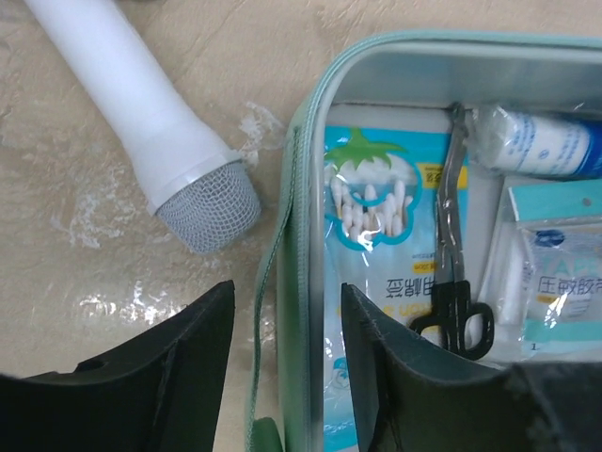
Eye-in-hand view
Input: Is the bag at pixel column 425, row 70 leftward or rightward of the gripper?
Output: right
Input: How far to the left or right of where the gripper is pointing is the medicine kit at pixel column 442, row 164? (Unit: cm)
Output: 8 cm to the right
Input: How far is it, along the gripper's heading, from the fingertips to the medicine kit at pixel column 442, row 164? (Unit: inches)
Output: 3 in
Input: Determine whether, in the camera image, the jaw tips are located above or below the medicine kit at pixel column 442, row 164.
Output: below
